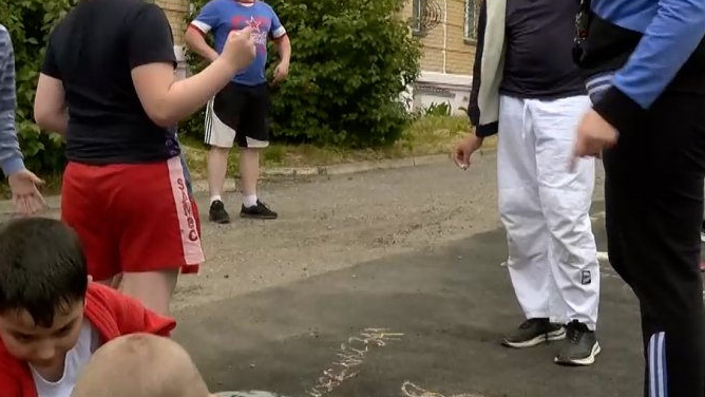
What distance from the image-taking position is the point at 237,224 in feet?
25.4

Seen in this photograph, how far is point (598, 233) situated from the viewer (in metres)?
7.97

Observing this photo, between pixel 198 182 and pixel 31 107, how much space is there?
194cm

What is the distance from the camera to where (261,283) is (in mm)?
5637

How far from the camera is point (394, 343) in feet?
14.7

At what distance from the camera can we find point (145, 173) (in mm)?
2895

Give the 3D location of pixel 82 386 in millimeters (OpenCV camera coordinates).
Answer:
(-468, 327, 1768)

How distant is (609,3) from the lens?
10.1 feet

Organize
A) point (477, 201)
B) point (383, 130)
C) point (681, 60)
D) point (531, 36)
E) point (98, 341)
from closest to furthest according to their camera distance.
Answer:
1. point (98, 341)
2. point (681, 60)
3. point (531, 36)
4. point (477, 201)
5. point (383, 130)

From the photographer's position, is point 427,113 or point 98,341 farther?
point 427,113

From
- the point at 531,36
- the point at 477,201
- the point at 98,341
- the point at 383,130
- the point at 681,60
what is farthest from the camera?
the point at 383,130

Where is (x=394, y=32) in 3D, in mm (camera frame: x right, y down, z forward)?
(486, -1973, 12272)

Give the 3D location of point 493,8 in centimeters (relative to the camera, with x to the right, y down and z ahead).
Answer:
(60, -82, 449)

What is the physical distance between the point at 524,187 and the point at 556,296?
49 cm

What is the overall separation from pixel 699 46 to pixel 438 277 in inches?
124

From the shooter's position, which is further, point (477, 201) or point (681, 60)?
point (477, 201)

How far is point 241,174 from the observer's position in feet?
27.0

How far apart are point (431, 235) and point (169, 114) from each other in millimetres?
4902

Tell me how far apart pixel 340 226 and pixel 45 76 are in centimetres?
482

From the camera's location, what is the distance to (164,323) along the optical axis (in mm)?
2419

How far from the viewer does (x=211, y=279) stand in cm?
576

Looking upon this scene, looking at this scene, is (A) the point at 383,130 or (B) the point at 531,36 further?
(A) the point at 383,130

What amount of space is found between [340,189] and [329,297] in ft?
15.9
